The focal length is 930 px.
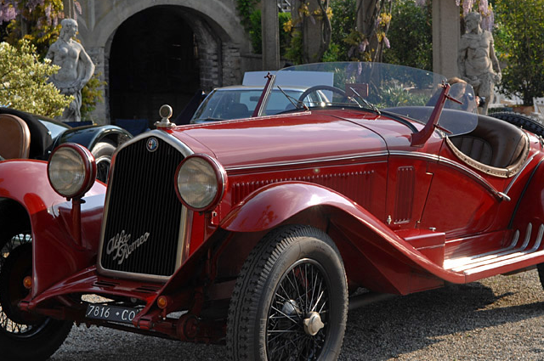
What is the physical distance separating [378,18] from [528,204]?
13.0 meters

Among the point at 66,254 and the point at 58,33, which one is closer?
the point at 66,254

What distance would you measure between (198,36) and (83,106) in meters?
12.9

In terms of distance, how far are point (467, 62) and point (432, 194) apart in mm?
10697

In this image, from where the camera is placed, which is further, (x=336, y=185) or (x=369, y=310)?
(x=369, y=310)

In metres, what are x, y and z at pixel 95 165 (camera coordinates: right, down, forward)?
(-0.85, -0.07, 4.56)

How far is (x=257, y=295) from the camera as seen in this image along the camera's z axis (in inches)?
147

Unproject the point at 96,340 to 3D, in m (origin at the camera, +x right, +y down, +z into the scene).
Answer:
(-0.96, 0.87, 5.16)

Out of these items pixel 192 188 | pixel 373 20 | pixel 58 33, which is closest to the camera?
pixel 192 188

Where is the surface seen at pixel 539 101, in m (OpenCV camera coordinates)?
(4.59, -1.36, 15.80)

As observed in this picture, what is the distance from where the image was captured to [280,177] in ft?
14.1

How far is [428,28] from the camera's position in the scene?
2080 cm

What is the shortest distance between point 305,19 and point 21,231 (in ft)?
50.3

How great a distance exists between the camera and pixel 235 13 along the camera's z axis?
26033 millimetres

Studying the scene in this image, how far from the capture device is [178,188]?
3965 millimetres

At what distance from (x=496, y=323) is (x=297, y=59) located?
15.5m

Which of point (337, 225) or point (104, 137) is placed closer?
point (337, 225)

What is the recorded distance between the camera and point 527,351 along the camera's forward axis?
4699 mm

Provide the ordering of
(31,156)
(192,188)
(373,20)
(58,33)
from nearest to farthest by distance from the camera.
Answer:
(192,188) < (31,156) < (58,33) < (373,20)

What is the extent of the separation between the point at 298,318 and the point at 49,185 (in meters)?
1.59

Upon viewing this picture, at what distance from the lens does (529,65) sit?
55.7ft

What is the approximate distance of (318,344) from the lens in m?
4.11

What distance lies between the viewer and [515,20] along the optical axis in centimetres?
1680
